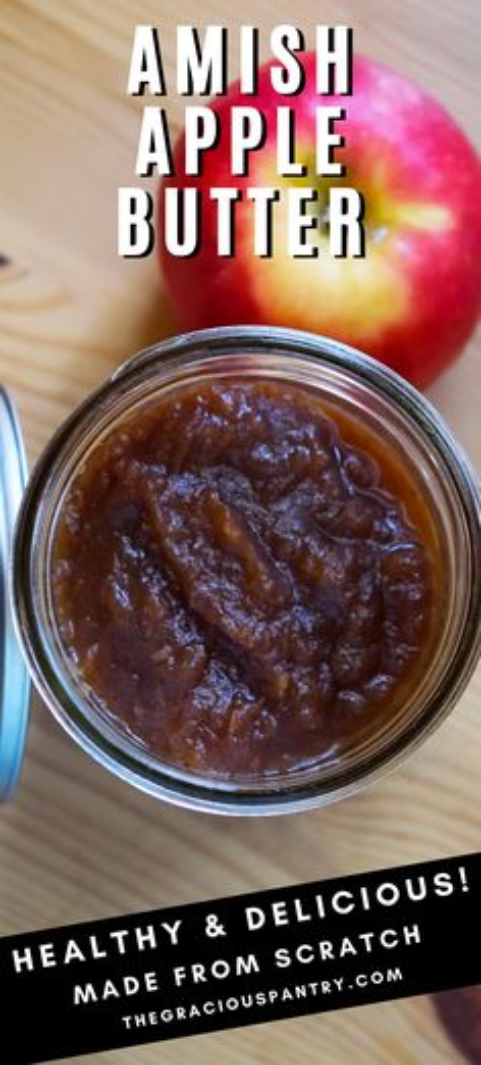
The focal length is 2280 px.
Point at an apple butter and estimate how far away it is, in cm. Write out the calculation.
Position in the image: (245, 576)
Edges: (172, 392), (318, 759)
Span in pixels = sqrt((318 - 172)^2 + (759 - 392)^2) = 395 px
True span ≈ 6.5 cm
Distance = focal length * true span / span in pixels = 2280 * 6.5 / 395 = 37.5 cm
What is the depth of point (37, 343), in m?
0.411
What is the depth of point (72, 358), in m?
0.411
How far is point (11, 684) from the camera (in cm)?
38.7
